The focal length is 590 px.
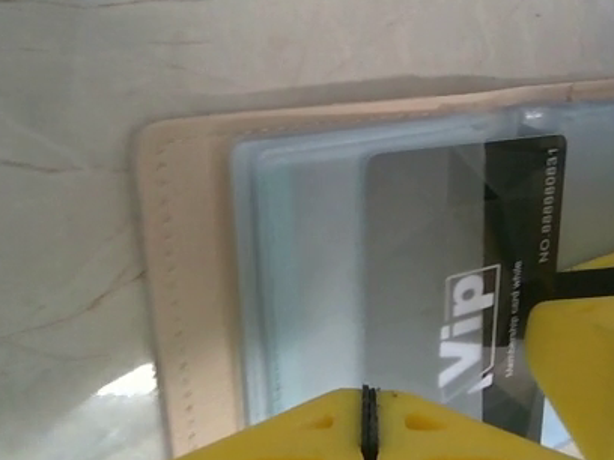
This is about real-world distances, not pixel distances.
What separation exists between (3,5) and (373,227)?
71 millimetres

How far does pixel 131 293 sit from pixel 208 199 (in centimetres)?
2.0

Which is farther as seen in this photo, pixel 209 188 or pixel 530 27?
pixel 530 27

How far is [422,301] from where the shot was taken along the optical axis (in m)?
0.126

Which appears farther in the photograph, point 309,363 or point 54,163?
point 309,363

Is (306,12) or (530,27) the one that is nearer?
(306,12)

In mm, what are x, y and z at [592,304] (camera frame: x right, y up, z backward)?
(60, -16, -120)

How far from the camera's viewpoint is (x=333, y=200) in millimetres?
112

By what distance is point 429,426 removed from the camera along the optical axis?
7.7cm

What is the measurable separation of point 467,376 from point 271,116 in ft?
0.252

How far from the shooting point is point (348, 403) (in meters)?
0.083

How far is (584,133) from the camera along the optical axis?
0.142 meters

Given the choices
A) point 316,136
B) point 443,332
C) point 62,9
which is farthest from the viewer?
point 443,332

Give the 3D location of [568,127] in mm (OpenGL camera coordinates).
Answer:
(64, 25, -139)

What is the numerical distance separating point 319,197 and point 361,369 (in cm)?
3.9

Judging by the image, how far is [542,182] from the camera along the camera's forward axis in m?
0.133

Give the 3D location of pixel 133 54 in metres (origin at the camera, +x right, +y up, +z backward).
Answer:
(-0.027, 0.027, -0.092)

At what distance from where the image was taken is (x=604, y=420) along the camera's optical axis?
108mm

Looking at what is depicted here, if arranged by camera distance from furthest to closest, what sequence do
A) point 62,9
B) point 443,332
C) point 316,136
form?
point 443,332
point 316,136
point 62,9

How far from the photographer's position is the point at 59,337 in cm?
9.9

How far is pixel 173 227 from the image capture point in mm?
102

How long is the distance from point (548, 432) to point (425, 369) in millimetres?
52

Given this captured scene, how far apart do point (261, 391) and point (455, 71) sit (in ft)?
0.249
